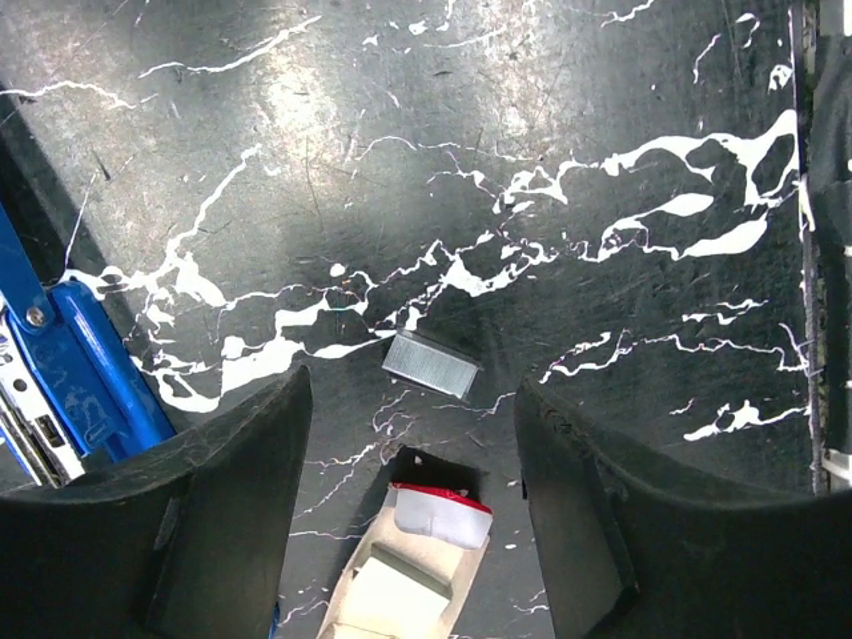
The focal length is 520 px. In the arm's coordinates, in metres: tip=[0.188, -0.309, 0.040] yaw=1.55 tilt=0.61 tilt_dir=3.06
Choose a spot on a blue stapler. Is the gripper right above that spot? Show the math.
Blue stapler: pixel (77, 405)
Where the gripper would land: (408, 361)
Error right in the image ≈ -0.096 m
Error up in the image ≈ -0.005 m
Image right, in the arm's axes = (cos(yaw), sin(yaw)) = (cos(1.55), sin(1.55)) = (0.021, 1.000)
Image up, in the arm's axes = (-sin(yaw), cos(yaw)) = (-1.000, 0.021)
Move = error right · image right + error up · image up = -0.096 · (0.021, 1.000) + (-0.005) · (-1.000, 0.021) = (0.003, -0.096) m
Goal = tip + move = (0.188, -0.309) + (0.003, -0.096) = (0.191, -0.405) m
Distance to move = √(0.003² + (-0.096)²) = 0.096 m
Lined up (within 0.02 m)? 0.096 ≥ 0.02, so no
